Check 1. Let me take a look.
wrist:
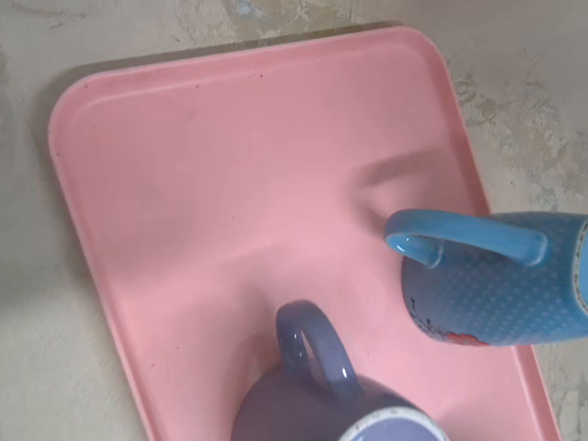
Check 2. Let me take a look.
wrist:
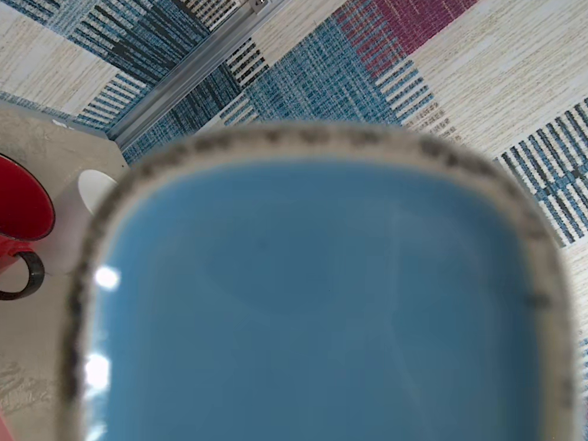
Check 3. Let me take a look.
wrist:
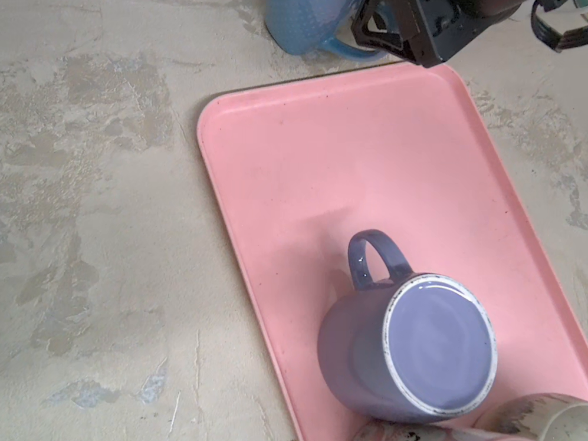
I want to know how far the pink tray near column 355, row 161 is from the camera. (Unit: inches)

13.8 inches.

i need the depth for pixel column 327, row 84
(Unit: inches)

14.2 inches.

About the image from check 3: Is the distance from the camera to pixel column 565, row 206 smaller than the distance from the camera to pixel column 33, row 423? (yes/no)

No.

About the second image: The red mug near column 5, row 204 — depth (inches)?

14.7 inches.

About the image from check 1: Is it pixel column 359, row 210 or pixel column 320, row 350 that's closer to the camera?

Pixel column 320, row 350.

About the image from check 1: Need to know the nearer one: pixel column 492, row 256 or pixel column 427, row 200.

Pixel column 492, row 256.

